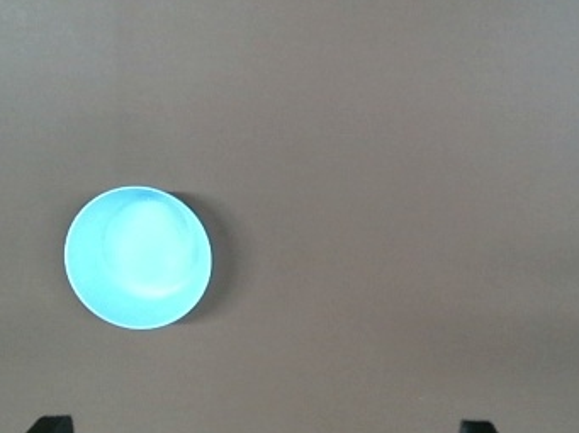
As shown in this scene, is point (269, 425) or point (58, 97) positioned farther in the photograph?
point (269, 425)

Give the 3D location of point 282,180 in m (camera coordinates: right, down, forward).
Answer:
(-0.005, -0.031, 0.568)

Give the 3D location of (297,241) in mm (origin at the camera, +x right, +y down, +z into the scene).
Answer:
(8, 22, 576)

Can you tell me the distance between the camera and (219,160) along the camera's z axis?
567 millimetres

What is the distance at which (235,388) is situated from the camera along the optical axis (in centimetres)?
60.1

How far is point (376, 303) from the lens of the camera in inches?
22.91

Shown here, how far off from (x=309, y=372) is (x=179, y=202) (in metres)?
0.195

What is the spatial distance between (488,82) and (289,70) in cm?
16.8

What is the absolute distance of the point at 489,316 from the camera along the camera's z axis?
1.900ft

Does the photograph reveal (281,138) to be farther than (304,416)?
No

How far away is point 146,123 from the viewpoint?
565mm

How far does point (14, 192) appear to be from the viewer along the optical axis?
580 mm

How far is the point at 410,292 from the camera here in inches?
22.79

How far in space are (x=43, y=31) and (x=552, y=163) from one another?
44.7 cm

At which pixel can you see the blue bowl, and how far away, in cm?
(140, 258), 58.4 cm

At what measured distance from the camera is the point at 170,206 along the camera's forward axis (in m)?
0.574

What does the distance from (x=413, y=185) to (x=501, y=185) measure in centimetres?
7.6
